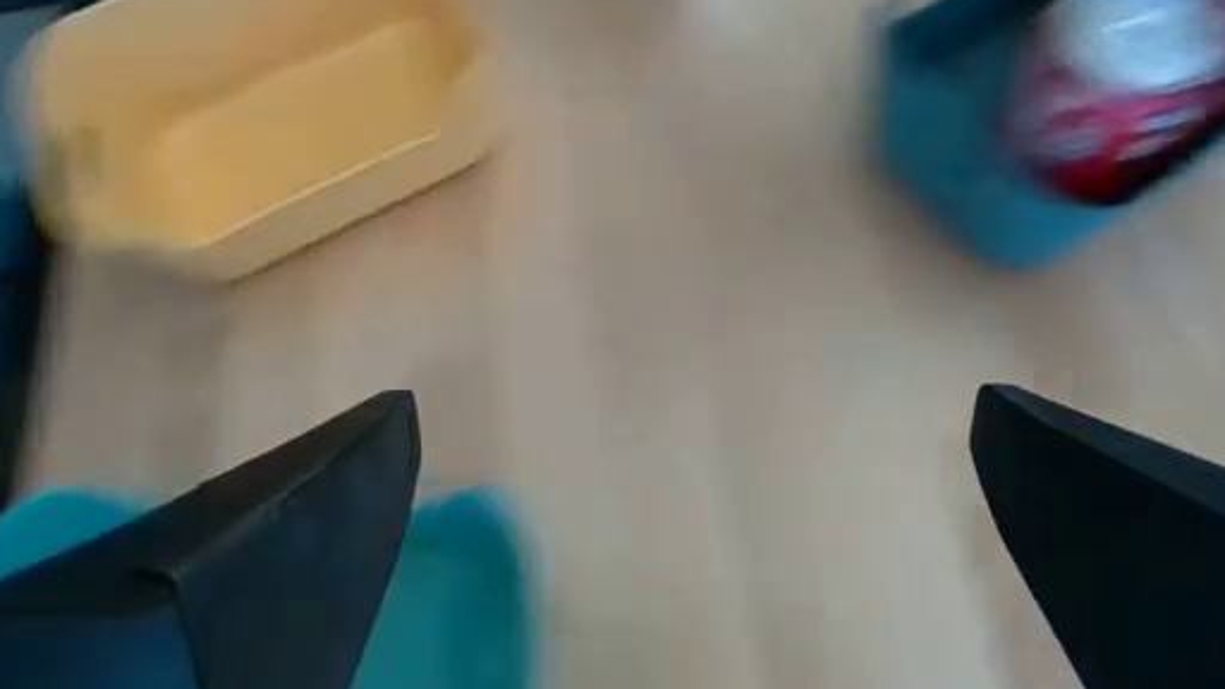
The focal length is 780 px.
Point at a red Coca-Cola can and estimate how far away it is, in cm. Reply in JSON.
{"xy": [1123, 87], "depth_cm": 27.0}
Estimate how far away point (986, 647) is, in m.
0.31
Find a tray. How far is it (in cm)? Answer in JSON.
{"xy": [257, 92], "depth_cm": 45.1}
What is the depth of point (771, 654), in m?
0.32
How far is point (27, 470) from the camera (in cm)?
37.2
